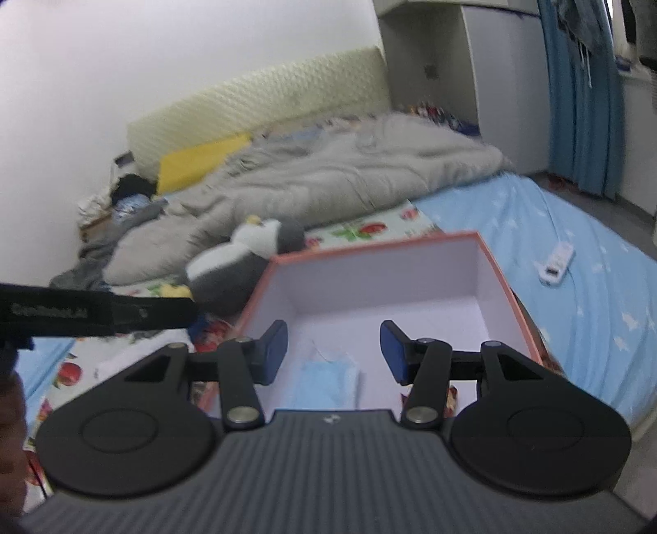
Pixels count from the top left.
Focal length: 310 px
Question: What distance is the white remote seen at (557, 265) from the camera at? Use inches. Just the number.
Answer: 16.9

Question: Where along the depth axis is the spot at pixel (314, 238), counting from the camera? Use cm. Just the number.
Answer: 72.0

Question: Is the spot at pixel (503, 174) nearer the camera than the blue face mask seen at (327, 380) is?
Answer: No.

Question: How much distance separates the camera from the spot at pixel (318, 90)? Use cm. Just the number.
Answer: 174.0

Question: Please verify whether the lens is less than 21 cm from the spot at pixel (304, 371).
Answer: No.

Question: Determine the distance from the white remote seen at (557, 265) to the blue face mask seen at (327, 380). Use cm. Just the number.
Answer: 42.8

